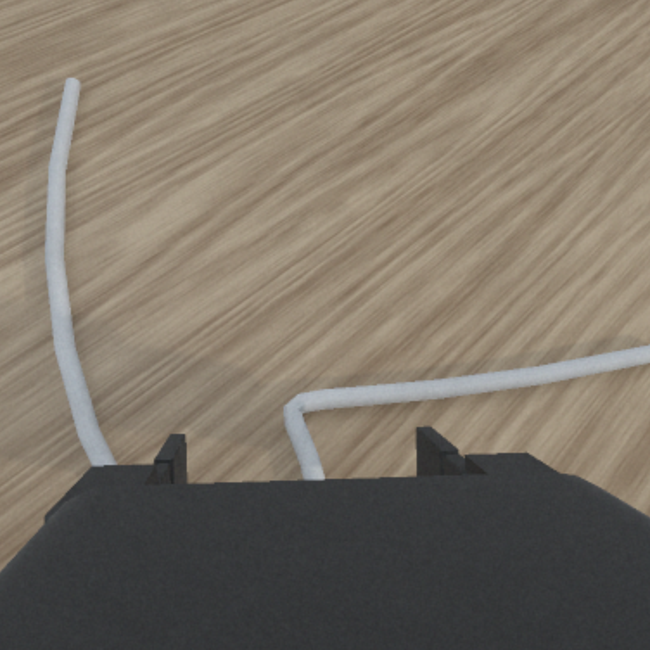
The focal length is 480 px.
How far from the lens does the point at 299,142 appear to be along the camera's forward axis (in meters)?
0.229

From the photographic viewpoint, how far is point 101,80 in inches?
8.85

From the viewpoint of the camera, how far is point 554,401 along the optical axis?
0.636 ft

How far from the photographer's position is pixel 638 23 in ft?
1.065

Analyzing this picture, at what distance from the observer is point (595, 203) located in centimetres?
24.5

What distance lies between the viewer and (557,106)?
10.76 inches

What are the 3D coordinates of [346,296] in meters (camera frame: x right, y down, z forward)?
(0.008, -0.012, 0.197)

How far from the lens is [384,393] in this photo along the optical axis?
17.5 centimetres

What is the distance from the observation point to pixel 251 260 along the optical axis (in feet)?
0.643

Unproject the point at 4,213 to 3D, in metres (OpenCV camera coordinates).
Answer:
(-0.132, -0.046, 0.184)

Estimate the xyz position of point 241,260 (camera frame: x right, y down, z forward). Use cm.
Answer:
(-3.5, -2.7, 19.5)

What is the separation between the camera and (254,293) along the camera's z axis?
0.623 feet
